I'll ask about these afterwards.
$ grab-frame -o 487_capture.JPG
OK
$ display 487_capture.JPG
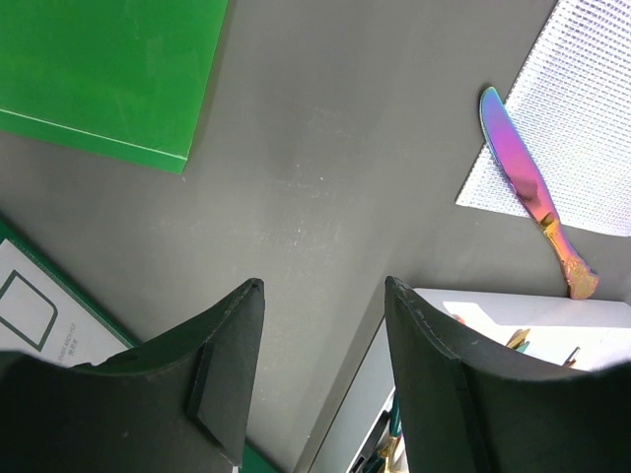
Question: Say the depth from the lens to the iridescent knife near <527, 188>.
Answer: 0.234 metres.

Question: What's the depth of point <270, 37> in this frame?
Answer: 0.154 metres.

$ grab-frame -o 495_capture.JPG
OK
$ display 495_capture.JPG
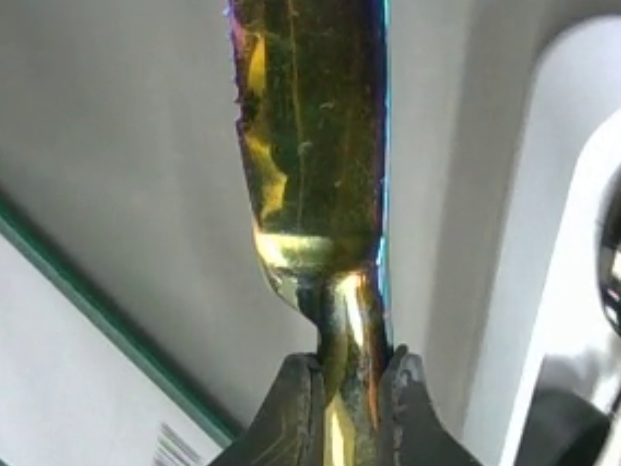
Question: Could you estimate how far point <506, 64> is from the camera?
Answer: 0.188 metres.

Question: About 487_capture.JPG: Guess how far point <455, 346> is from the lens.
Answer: 0.083 metres.

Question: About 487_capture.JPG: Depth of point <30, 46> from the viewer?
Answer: 0.130 metres.

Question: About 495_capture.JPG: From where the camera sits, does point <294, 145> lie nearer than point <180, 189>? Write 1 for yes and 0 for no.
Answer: 1

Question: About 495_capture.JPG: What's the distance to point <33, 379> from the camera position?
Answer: 0.178 metres.

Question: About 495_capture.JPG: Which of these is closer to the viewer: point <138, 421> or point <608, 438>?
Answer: Point <138, 421>.

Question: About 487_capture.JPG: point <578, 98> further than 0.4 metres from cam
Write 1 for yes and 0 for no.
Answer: 0

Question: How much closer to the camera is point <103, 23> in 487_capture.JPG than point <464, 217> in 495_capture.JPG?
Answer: 0.079 metres.

